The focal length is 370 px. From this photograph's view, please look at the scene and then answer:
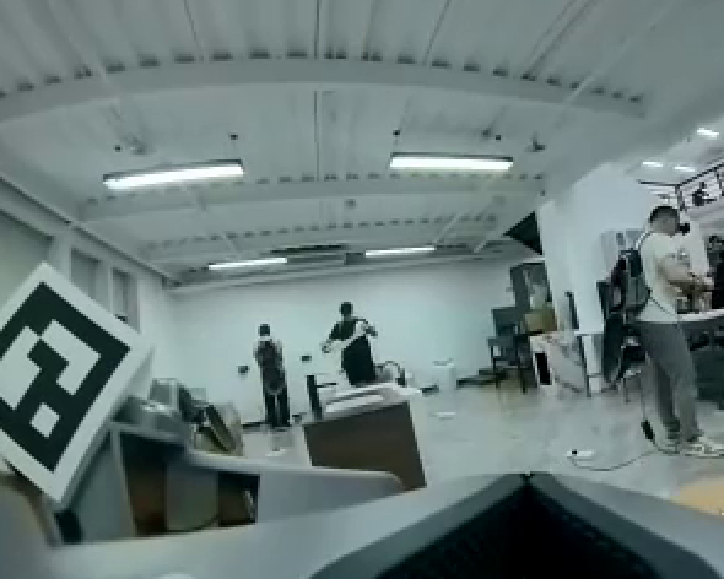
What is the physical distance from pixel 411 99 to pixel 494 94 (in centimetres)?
67.2

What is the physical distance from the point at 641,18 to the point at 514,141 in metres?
1.785

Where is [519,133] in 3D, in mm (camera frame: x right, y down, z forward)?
(1385, -1520, 3168)

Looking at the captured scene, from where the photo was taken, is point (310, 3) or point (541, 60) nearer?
point (310, 3)

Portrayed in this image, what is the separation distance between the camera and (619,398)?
289.6 cm

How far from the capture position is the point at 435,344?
554.9 centimetres

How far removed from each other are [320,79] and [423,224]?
10.933ft

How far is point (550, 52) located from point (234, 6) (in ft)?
6.429

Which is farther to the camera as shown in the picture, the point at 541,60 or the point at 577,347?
the point at 577,347

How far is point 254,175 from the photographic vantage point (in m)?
3.917

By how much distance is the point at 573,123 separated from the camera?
2.905 meters

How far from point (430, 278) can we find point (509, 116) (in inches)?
123.21

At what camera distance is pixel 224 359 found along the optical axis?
19.921ft

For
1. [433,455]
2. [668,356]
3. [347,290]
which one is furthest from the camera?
[347,290]

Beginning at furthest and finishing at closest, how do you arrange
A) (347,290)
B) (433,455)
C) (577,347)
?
(347,290) > (577,347) > (433,455)

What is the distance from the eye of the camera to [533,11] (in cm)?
173.7

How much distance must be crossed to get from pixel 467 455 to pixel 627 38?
10.960 ft

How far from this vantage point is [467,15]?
6.115 ft

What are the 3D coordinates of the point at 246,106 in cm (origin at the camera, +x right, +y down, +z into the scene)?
(-91.2, -130.4, 276.7)

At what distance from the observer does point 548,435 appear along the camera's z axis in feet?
8.510

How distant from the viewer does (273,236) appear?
221.76 inches

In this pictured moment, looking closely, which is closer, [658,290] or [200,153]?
[658,290]

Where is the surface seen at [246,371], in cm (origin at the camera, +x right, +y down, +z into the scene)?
(-180.3, 122.7, 603.5)
